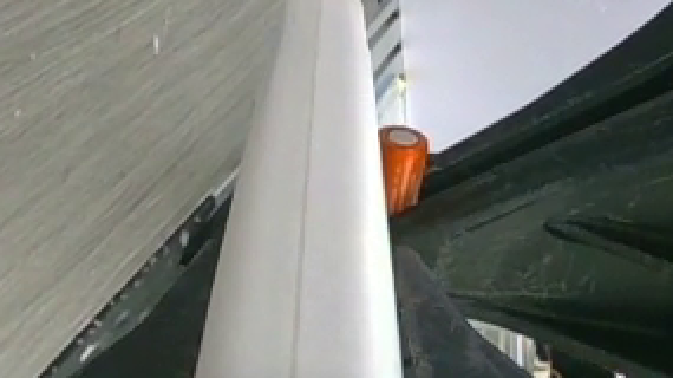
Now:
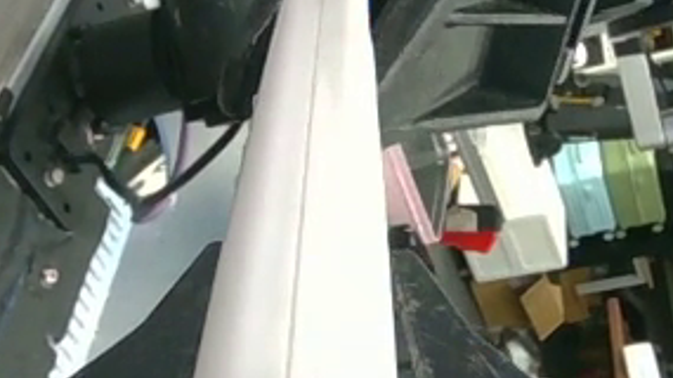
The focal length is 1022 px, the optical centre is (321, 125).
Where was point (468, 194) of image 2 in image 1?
out of view
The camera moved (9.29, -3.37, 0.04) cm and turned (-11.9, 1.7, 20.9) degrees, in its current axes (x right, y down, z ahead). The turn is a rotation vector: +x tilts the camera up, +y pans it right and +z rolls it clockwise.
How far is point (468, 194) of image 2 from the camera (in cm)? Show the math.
Match in image 1: out of view, so can't triangulate
Estimated depth ≈ 139.5 cm
